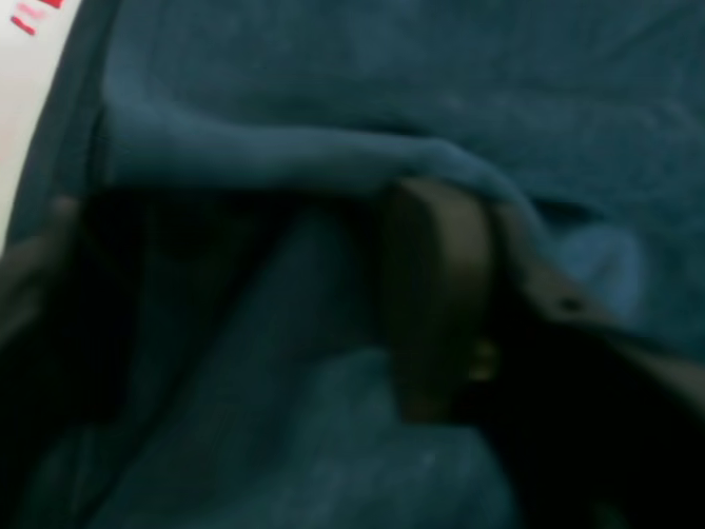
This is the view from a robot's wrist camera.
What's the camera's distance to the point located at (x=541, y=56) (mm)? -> Roughly 124 millimeters from the viewpoint.
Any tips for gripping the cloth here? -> Pinch it gently at the raised fold and lift slowly so it doesn't slip or snag.
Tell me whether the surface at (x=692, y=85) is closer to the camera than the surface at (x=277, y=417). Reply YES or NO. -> NO
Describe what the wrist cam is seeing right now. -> Dark blue-teal fabric fills most of the frame, with a raised fold running across the middle. Dark, blurry gripper parts come in from the lower left and right, and a strip of pale surface with red marks shows at the top left. The lower half is quite dark and out of focus.
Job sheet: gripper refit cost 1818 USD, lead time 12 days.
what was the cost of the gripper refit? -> 1818 USD
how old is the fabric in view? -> Can't tell its age from the photo.
